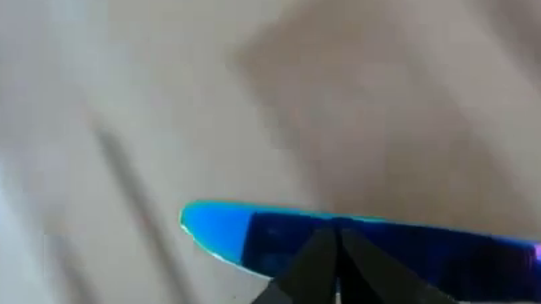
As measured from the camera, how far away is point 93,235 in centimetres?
13.6

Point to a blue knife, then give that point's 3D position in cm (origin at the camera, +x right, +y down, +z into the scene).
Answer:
(459, 260), at (4.5, 2.6, 10.0)

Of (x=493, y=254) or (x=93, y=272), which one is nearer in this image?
(x=493, y=254)

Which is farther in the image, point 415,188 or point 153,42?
point 153,42

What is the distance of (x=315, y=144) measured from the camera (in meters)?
0.116

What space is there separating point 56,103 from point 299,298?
11.3 cm

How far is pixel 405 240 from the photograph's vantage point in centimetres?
10.5

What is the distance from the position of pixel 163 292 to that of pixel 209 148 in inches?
1.75

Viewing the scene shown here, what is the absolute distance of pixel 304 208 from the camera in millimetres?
115

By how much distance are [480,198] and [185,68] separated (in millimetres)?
88

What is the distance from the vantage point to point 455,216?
4.05 inches

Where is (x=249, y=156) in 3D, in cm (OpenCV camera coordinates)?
(-0.6, 0.1, 12.1)

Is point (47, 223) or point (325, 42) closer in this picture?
point (325, 42)

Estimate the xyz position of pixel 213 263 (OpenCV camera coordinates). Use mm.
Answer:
(-16, 32, 123)

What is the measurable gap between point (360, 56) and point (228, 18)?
0.040 metres

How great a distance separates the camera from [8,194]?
148 mm

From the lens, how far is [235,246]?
121 mm

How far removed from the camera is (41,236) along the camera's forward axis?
14.2 centimetres
